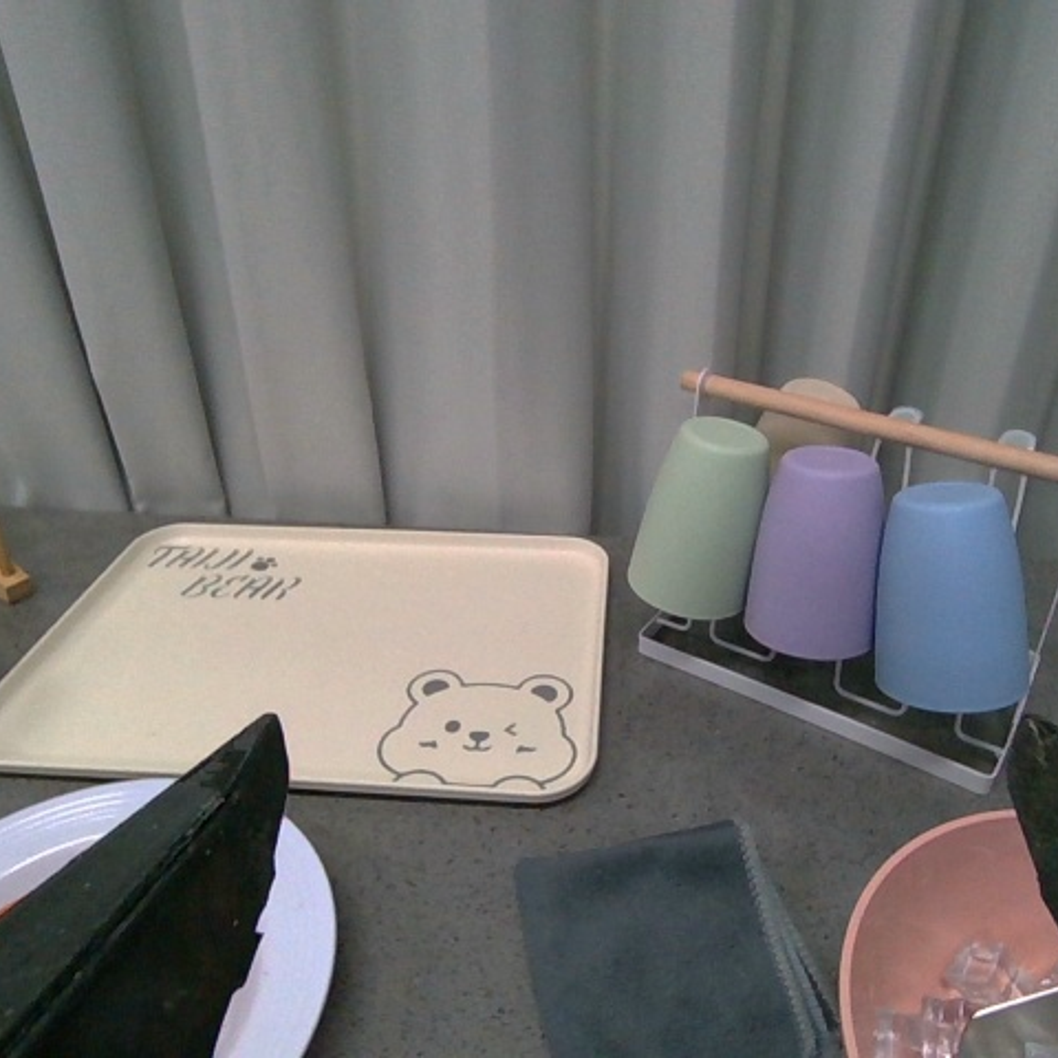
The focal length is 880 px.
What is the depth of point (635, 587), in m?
0.559
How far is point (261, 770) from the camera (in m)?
0.092
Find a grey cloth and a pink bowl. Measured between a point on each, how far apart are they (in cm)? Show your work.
Grey cloth: at (668, 953), depth ≈ 39.3 cm
Pink bowl: at (893, 957), depth ≈ 33.6 cm
Difference across the image ≈ 8.3 cm
Depth difference = 39.3 - 33.6 = 5.7 cm
Distance = √(difference across the image² + depth difference²) = √(8.3² + 5.7²) = 10.1 cm
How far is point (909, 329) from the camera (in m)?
0.688
